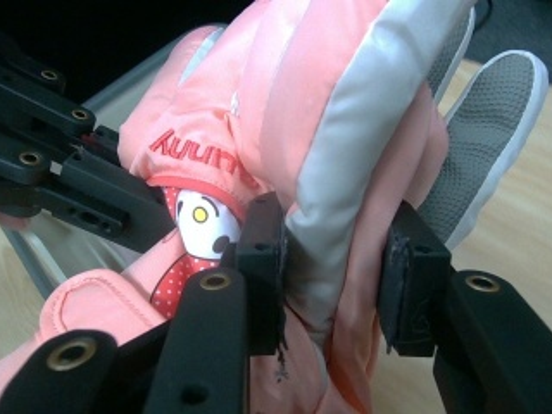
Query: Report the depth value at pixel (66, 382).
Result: The camera's distance to pixel (66, 382) comes out to 49 millimeters.
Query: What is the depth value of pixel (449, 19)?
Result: The range from the camera to pixel (449, 19) is 68 millimeters.
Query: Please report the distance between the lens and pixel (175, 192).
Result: Looking through the camera, pixel (175, 192) is about 100 millimeters away.
